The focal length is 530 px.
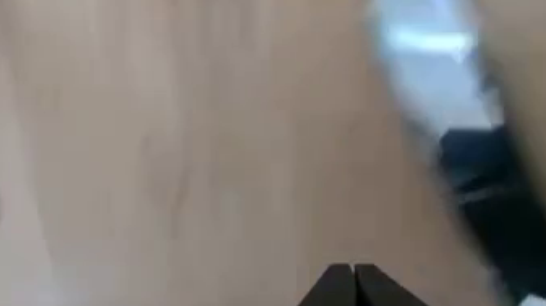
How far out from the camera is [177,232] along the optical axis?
155mm

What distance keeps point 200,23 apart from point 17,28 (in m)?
0.067

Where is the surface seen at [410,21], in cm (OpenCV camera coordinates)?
(3.1, -2.9, 11.8)

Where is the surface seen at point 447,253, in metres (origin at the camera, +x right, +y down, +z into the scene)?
(0.042, 0.024, 0.121)

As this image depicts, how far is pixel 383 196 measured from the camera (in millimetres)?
127

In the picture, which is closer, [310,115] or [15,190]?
[310,115]

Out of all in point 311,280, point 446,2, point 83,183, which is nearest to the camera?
point 446,2

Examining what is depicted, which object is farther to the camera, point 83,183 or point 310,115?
point 83,183

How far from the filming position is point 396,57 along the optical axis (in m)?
0.121

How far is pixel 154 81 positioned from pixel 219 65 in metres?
0.021

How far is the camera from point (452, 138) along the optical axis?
117mm

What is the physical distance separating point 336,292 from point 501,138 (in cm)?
5.2

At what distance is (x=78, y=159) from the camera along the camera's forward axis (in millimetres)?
167

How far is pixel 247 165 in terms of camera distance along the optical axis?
142mm

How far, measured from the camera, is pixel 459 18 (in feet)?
0.373

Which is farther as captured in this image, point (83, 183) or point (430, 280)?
point (83, 183)

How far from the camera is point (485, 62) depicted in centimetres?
11.3

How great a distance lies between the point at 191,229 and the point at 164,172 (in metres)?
0.018

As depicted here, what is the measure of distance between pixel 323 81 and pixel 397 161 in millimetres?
27

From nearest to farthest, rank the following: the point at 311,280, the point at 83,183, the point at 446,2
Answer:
the point at 446,2, the point at 311,280, the point at 83,183

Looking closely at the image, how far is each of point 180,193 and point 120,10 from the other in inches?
2.12

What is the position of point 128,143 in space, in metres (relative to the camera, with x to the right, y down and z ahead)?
(-0.042, -0.003, 0.158)

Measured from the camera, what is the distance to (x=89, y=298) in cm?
17.4
